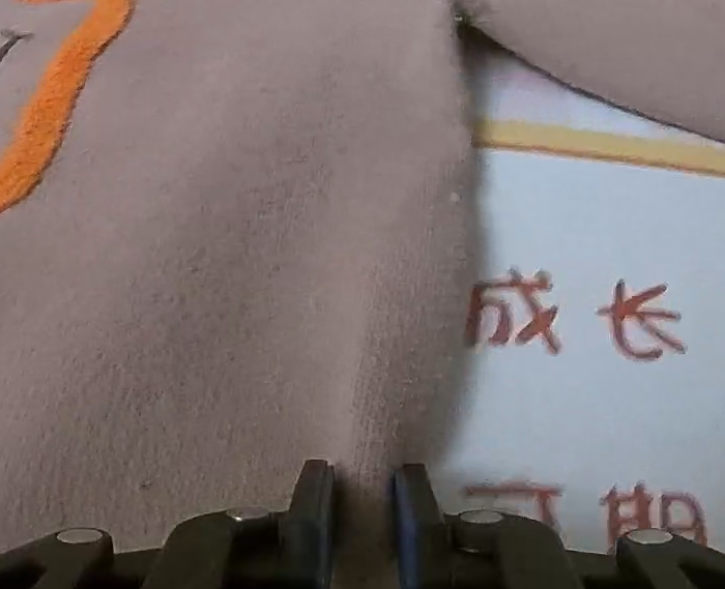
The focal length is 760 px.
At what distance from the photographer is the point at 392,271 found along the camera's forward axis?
179 mm

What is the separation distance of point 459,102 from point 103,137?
108 mm

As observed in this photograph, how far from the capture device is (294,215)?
187 millimetres

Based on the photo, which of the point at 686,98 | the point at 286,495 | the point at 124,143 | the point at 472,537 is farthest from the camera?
the point at 686,98

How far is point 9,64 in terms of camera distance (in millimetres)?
240

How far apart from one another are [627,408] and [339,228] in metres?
0.086

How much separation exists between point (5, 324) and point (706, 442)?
174 millimetres

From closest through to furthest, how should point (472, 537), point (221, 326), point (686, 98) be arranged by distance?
point (472, 537), point (221, 326), point (686, 98)

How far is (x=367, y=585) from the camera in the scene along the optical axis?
0.451 feet

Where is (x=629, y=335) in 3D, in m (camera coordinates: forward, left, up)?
(0.201, -0.072, -0.011)

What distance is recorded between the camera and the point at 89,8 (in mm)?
260

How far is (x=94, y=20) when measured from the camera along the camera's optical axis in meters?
0.256

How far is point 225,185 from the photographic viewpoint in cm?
19.4

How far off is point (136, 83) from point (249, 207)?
7.9 centimetres

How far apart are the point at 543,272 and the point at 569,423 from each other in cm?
4.7

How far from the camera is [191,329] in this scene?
166mm

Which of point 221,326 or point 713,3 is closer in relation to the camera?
point 221,326

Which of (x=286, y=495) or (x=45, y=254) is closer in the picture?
(x=286, y=495)

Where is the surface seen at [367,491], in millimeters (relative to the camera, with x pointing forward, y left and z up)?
(145, -1, -38)

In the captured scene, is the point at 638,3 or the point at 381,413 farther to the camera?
the point at 638,3

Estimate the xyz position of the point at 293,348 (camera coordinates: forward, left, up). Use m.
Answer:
(0.166, 0.015, -0.012)

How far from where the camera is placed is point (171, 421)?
0.503 ft

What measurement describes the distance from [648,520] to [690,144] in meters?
0.141
